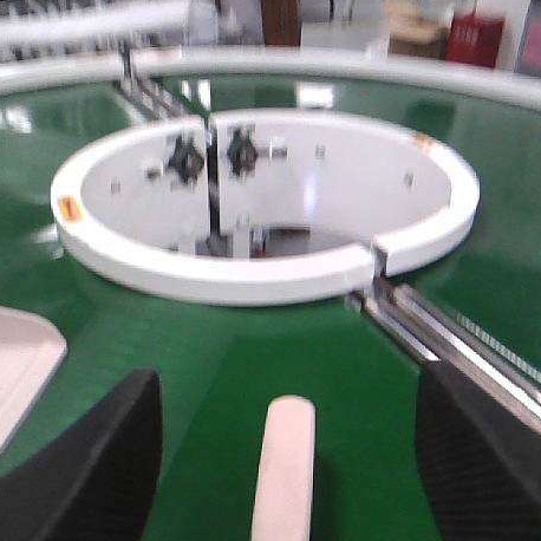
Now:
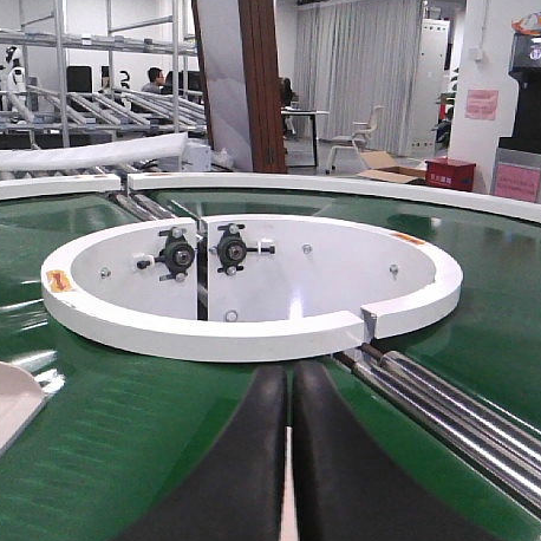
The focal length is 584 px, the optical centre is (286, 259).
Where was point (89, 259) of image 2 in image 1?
[98, 175]
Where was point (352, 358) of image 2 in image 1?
[362, 296]
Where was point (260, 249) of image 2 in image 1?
[271, 153]
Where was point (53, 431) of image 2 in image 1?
[77, 383]
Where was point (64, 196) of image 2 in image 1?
[67, 88]
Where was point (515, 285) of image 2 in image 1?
[532, 199]
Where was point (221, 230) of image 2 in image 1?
[231, 134]
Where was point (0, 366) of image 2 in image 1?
[19, 317]
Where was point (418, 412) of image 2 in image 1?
[422, 356]
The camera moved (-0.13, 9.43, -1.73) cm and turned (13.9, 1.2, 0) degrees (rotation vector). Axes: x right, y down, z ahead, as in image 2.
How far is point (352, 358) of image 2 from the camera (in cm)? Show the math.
Match in image 1: (362, 296)
Lens distortion: small
Corrected for the turn = (362, 296) rotated by (-13.9, -1.2, 0) degrees = (353, 443)
Disparity in y = 443 - 358 = 85 px
Pixels from centre = 443 - 259 = 184 px
Depth = (focal length × move down - pixels from centre × move ahead) / disparity = (584 × 9.43 - 184 × (-1.73)) / 85 = (5507.12 - (-318.32)) / 85 = 5825.44 / 85 = 68.5 cm
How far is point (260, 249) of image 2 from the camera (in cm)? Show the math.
Match in image 1: (271, 153)
Lens distortion: small
Corrected for the turn = (271, 153) rotated by (-13.9, -1.2, 0) degrees = (259, 296)
Disparity in y = 296 - 249 = 47 px
Pixels from centre = 296 - 259 = 37 px
Depth = (focal length × move down - pixels from centre × move ahead) / disparity = (584 × 9.43 - 37 × (-1.73)) / 47 = (5507.12 - (-64.01)) / 47 = 5571.13 / 47 = 118.5 cm
